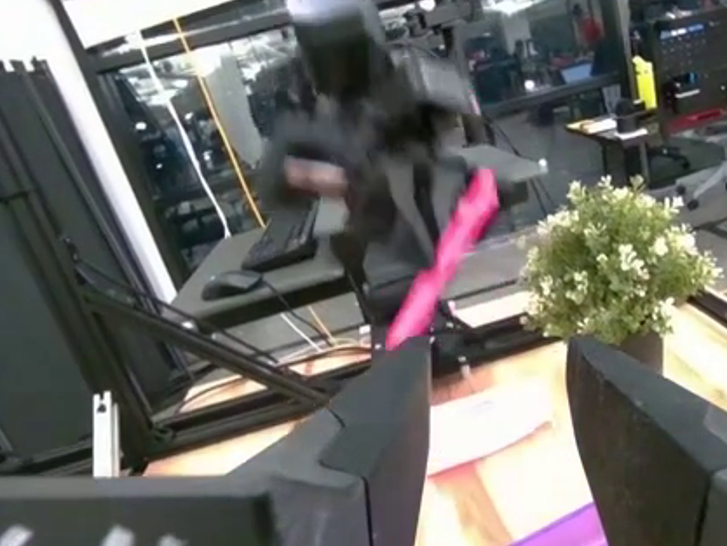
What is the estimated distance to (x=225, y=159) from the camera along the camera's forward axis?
3.693 metres

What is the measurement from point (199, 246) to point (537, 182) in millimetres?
3118

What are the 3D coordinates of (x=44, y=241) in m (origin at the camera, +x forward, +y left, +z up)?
(0.668, 0.340, 0.035)

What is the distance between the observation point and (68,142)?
3.277 meters

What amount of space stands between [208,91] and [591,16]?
2414 mm

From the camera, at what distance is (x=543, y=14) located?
3.327 m

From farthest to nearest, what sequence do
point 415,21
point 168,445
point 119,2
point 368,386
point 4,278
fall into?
point 119,2, point 4,278, point 415,21, point 168,445, point 368,386

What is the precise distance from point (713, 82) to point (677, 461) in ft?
8.146

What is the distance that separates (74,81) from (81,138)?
377mm

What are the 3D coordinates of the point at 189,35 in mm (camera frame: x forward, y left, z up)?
(3503, 1018, 1412)

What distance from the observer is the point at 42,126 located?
3.147 m

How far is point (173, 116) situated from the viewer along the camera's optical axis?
11.856 feet

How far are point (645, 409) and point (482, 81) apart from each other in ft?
12.057

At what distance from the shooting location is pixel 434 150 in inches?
14.37

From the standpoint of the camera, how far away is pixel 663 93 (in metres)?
2.062

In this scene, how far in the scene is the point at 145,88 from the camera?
359.2 cm

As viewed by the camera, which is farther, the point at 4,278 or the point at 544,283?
the point at 4,278

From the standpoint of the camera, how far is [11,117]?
661mm

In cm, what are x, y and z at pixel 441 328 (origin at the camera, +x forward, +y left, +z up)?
(74.4, -10.6, -7.4)

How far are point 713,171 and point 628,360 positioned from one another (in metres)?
3.941

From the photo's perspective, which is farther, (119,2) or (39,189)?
(119,2)

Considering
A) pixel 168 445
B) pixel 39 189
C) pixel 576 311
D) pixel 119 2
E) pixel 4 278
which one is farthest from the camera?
pixel 119 2

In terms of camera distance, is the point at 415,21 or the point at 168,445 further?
the point at 415,21
